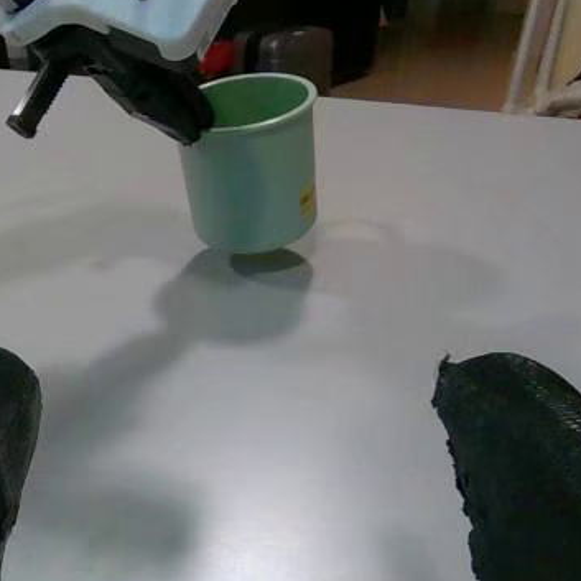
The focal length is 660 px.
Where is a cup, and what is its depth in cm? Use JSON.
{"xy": [250, 165], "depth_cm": 35.2}
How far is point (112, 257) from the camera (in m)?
0.44
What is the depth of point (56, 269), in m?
0.42
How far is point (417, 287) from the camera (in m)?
0.39
